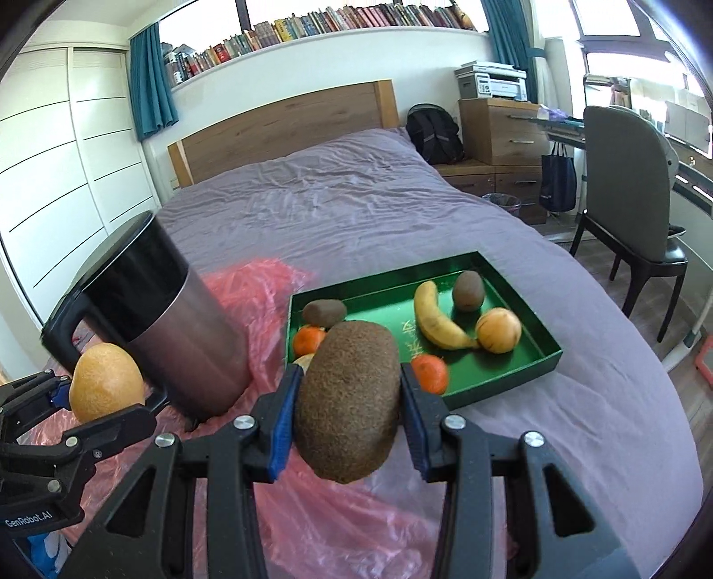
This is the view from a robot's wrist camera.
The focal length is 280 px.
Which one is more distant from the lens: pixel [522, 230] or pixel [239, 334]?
pixel [522, 230]
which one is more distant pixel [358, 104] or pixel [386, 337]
pixel [358, 104]
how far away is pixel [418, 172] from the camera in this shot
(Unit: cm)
104.1 cm
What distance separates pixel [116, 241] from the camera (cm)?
17.6 cm
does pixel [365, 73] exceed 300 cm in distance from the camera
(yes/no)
no
